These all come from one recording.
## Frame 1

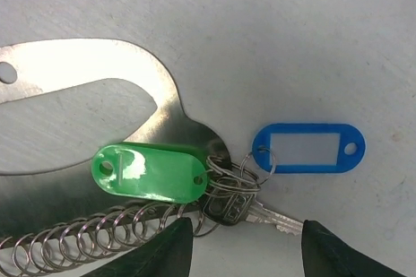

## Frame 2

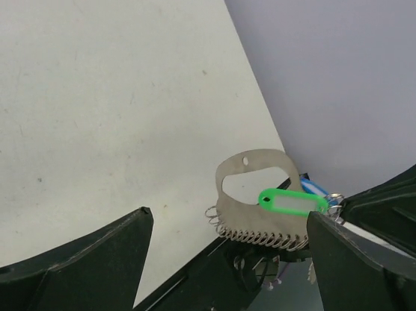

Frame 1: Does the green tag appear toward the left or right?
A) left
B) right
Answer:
A
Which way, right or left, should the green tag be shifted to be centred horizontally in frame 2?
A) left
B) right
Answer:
A
